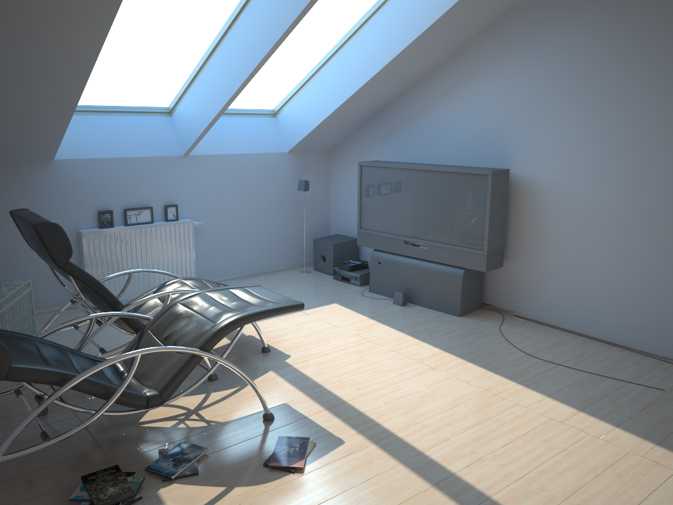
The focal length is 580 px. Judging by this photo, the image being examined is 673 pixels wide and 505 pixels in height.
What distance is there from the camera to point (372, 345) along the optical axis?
4.99 metres

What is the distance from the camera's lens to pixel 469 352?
4.86m

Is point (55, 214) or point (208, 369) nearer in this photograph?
point (208, 369)

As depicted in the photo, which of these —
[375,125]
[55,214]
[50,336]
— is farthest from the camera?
[375,125]

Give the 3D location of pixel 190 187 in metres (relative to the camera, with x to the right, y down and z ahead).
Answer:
(-1.64, -0.73, 6.54)

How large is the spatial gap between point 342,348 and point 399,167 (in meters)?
2.13

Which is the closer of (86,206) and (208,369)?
(208,369)

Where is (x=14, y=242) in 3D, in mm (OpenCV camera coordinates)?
(-3045, -96, 5516)

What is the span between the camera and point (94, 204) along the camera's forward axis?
5917 mm

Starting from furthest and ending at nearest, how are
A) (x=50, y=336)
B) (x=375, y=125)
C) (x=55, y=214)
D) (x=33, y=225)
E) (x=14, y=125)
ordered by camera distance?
(x=375, y=125)
(x=55, y=214)
(x=50, y=336)
(x=14, y=125)
(x=33, y=225)

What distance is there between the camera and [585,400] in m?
4.03

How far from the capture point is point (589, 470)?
126 inches

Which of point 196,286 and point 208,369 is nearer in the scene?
point 208,369

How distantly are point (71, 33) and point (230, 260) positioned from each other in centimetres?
351

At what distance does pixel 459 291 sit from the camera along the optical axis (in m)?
5.70

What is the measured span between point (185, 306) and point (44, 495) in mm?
1355

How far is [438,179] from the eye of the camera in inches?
226

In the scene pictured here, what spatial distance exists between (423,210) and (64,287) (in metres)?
3.39

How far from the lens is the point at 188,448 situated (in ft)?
11.0

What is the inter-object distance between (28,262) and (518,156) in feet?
15.8

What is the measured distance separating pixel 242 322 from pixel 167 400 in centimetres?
61

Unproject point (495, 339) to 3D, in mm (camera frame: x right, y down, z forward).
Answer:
(1407, 769, 5147)

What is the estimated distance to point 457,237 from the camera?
5681mm
